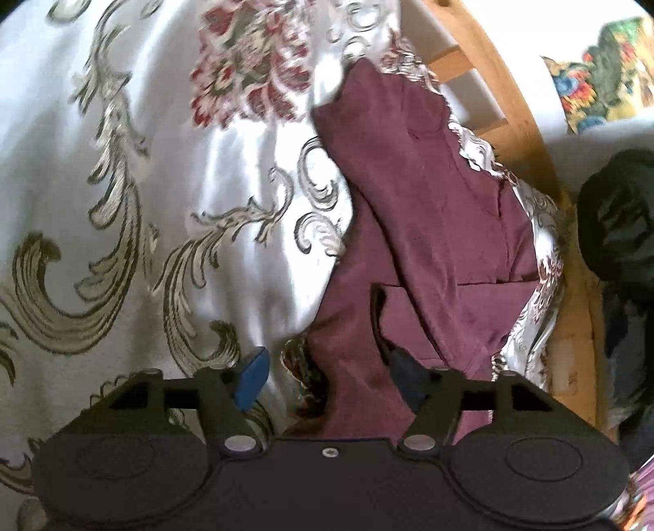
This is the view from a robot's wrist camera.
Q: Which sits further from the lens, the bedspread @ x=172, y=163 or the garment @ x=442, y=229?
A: It would be the garment.
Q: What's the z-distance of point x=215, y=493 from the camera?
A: 4.2 cm.
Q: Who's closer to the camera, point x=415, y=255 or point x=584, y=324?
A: Point x=415, y=255, I think.
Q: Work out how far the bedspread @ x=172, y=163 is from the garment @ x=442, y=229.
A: Looks like 29.2 cm.
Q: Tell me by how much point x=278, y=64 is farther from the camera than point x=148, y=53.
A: Just about 10.7 cm.
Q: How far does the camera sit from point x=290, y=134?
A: Point x=290, y=134 sits about 22.7 cm away.
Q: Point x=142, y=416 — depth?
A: I'd say 6.1 cm.
